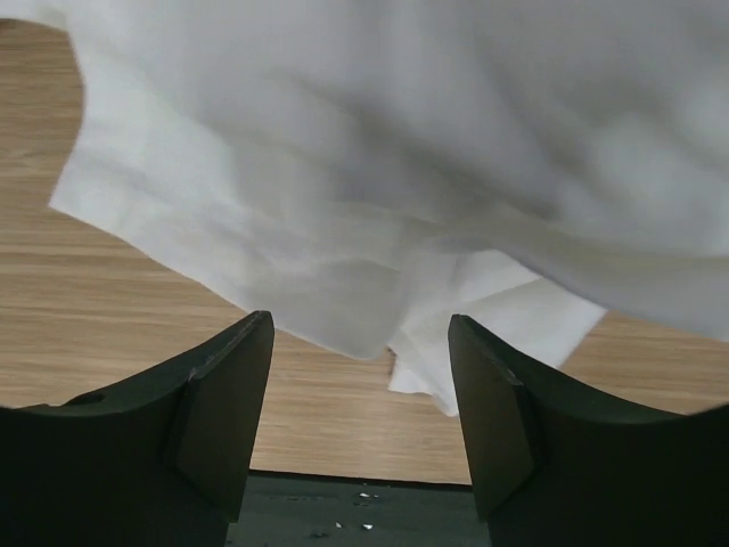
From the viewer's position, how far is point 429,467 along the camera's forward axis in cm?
23.0

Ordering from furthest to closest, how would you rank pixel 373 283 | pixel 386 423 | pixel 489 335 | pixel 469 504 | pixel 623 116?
1. pixel 469 504
2. pixel 386 423
3. pixel 373 283
4. pixel 623 116
5. pixel 489 335

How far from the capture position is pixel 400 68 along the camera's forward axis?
5.70 inches

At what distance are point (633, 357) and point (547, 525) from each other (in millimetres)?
140

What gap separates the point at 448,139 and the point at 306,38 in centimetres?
5.7

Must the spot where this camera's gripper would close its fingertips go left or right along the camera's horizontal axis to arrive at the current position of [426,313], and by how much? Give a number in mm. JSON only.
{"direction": "right", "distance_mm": 28}

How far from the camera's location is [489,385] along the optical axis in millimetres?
102

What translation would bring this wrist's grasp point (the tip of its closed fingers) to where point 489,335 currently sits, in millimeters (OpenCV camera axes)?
(36, -1, -28)

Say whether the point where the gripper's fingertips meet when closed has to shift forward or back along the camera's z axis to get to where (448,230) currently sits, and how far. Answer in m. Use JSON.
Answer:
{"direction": "forward", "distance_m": 0.020}

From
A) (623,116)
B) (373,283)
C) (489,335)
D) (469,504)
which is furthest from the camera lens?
(469,504)

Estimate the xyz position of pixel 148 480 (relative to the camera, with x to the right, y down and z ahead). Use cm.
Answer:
(-3.3, 3.2, 6.7)

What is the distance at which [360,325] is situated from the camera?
0.193 m

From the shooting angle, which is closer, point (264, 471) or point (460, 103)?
point (460, 103)

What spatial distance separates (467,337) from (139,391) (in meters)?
0.083

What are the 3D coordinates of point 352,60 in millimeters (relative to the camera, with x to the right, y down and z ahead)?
(-4, -69, 145)

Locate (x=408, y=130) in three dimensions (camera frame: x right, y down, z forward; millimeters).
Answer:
(15, -49, 154)

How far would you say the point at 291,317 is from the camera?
19.4 centimetres

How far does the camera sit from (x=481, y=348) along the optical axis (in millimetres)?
111

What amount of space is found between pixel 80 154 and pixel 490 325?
0.575 ft

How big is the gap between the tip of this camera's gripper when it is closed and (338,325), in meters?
0.046

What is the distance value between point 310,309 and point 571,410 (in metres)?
0.134

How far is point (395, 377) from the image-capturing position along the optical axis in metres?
0.204

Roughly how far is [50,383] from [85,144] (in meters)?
0.135

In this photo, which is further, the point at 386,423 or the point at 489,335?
the point at 386,423

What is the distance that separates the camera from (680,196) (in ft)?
0.509

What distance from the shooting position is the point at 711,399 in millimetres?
194

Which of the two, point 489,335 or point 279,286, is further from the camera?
point 279,286
